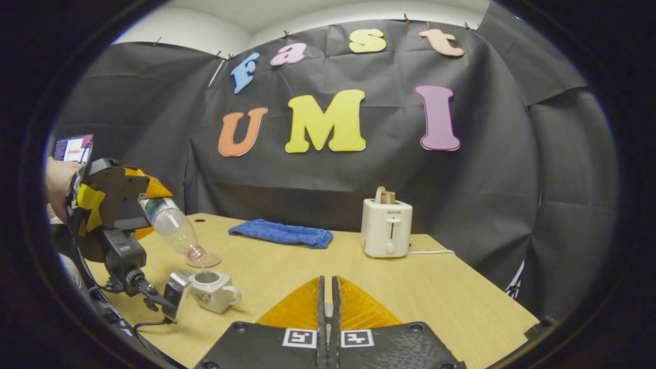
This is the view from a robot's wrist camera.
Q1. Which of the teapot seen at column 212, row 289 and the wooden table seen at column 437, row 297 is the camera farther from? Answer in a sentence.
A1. Comparing how far the teapot seen at column 212, row 289 and the wooden table seen at column 437, row 297 are from the camera, the farther is the wooden table.

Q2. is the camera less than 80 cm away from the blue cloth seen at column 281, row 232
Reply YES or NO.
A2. YES.

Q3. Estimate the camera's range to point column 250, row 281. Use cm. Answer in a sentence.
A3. Point column 250, row 281 appears at a camera distance of 30.2 cm.

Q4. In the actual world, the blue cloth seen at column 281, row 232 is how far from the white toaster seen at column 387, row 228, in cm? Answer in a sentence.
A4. The blue cloth seen at column 281, row 232 and the white toaster seen at column 387, row 228 are 35.1 cm apart.

